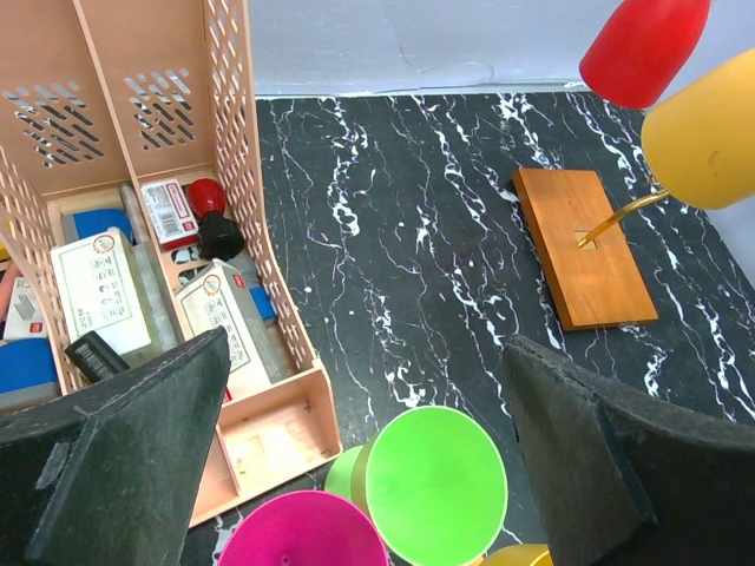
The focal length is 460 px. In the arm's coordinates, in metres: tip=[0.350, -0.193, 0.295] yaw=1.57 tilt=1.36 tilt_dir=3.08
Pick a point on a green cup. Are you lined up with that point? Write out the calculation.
Green cup: pixel (428, 478)
Going straight down, the gripper lands at: (281, 454)
Error right in the image ≈ 0.080 m
Error up in the image ≈ -0.027 m
Image right, in the arm's axes = (cos(yaw), sin(yaw)) = (cos(1.57), sin(1.57)) = (0.001, 1.000)
Image up, in the arm's axes = (-sin(yaw), cos(yaw)) = (-1.000, 0.001)
Move = error right · image right + error up · image up = 0.080 · (0.001, 1.000) + (-0.027) · (-1.000, 0.001) = (0.027, 0.080) m
Target = tip + move = (0.350, -0.193) + (0.027, 0.080) = (0.377, -0.113) m
Length of the move = √(0.027² + 0.080²) = 0.084 m
Lined up (within 0.02 m)? 0.084 ≥ 0.02, so no
